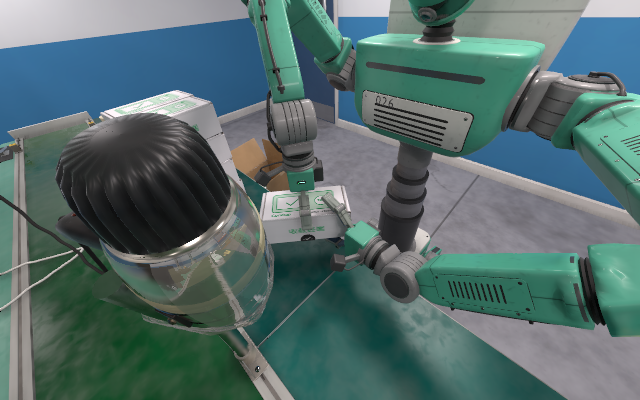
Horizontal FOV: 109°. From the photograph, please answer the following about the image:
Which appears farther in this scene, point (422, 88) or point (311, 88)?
point (311, 88)

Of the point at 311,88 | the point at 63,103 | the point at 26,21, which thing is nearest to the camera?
the point at 26,21

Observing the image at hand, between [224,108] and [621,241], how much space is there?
394.1 centimetres

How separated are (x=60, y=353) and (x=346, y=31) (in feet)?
9.036

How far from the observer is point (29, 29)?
1.827 meters

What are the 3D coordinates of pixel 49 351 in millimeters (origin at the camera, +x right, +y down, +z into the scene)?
(-568, 318, 487)

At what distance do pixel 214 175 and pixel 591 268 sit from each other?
1.245 feet

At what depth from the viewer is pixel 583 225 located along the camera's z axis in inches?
62.11

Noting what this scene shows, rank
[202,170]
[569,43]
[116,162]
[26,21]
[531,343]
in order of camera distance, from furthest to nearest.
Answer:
1. [26,21]
2. [569,43]
3. [531,343]
4. [202,170]
5. [116,162]

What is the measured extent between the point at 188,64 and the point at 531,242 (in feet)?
11.829

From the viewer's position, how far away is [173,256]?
14.2 cm

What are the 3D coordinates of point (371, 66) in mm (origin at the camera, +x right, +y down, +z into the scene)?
(135, -350, 608)

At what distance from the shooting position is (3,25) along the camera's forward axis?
68.51 inches

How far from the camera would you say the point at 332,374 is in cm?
43.0

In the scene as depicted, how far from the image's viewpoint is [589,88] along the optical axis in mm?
397

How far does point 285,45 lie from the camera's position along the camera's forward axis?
0.393 metres

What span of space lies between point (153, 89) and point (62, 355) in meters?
2.870

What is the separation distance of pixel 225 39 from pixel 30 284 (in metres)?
3.125

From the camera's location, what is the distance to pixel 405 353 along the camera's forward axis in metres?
0.449

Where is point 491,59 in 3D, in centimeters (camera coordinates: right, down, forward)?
(32.1, -26.3, 43.4)

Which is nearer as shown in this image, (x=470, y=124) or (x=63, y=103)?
(x=470, y=124)

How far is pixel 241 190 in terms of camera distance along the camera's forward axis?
0.190 metres

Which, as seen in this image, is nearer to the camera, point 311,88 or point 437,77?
point 437,77
